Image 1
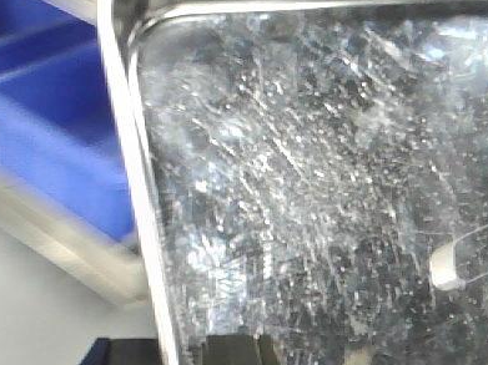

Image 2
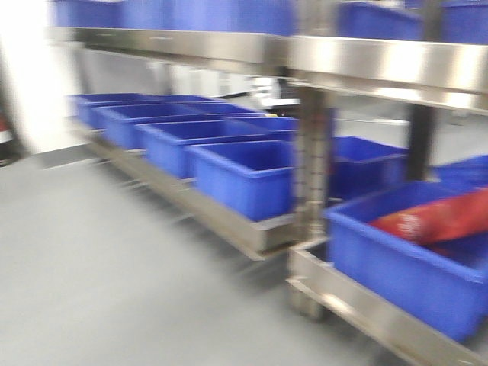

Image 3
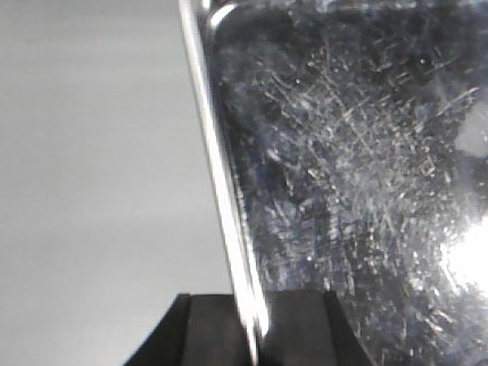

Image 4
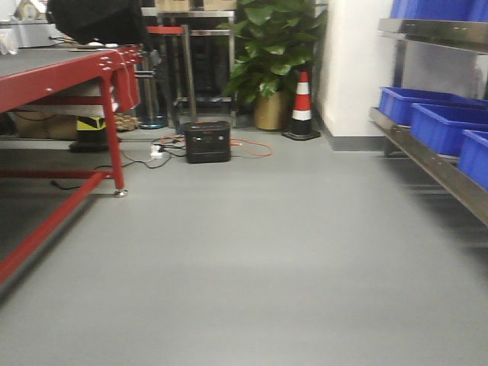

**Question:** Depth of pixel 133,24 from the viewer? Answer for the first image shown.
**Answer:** 18 cm

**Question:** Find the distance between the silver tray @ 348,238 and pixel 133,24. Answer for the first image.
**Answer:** 9 cm

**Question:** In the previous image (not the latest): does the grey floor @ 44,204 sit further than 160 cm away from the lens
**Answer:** No

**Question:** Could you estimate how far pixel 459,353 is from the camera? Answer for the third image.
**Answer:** 15 cm

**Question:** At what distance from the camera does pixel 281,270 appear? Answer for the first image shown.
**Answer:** 15 cm

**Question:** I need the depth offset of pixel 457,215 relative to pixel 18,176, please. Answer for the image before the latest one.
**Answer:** -128 cm

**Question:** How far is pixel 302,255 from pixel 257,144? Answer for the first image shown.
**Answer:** 3 cm

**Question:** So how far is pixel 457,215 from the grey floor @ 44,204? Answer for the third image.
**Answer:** 108 cm

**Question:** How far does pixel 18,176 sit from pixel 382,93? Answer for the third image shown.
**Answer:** 141 cm

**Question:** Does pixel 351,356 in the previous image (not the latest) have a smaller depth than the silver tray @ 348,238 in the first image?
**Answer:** Yes

